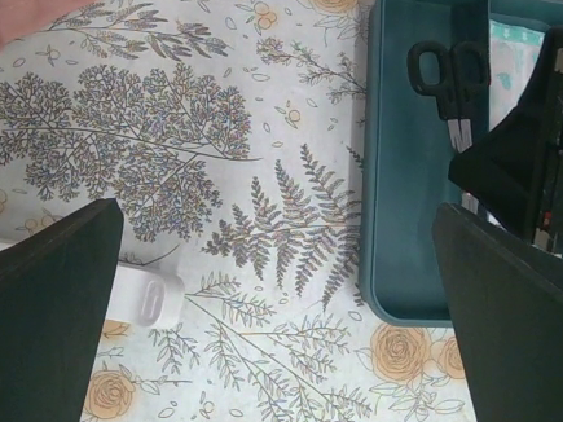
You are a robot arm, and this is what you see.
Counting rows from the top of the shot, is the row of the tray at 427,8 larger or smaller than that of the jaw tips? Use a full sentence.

The row number is smaller for the tray at 427,8.

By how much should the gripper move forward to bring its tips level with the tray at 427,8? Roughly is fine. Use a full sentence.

Along the tool axis, the tray at 427,8 sits beyond the tool tip by 0.23 m.

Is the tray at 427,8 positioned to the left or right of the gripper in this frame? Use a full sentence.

Relative to the gripper, the tray at 427,8 is on the right.

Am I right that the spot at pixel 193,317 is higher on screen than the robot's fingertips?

No.

